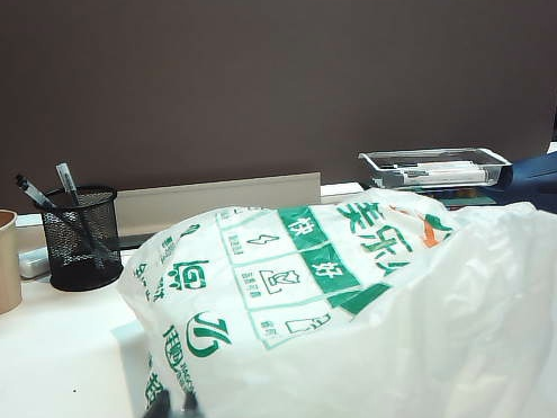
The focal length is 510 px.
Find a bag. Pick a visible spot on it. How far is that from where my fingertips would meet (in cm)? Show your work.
Where the fingertips would meet: pixel (175, 410), depth: about 9.5 cm
Bag: pixel (367, 334), depth: about 21.5 cm
Ahead = object depth - fingertip depth = 21.5 - 9.5 = 12.0 cm
Right of the fingertips: about 6.9 cm
Down from the fingertips: about 1.6 cm
Distance = sqrt(ahead^2 + right^2 + down^2) = sqrt(12.0^2 + 6.9^2 + 1.6^2) = 13.9 cm
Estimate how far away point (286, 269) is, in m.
0.303
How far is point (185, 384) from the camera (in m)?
0.242
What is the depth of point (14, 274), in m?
0.535
